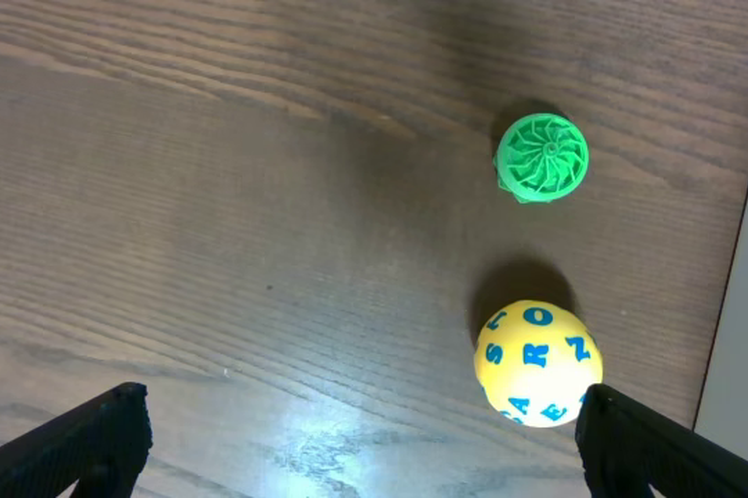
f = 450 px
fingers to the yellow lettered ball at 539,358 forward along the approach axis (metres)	0.10
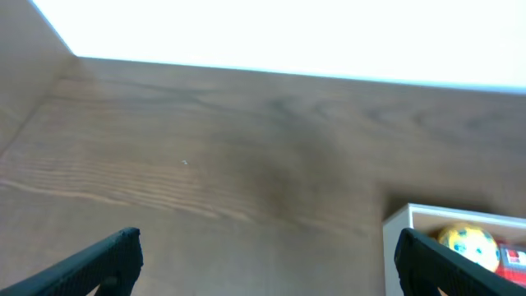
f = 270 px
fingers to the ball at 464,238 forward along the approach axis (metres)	0.18
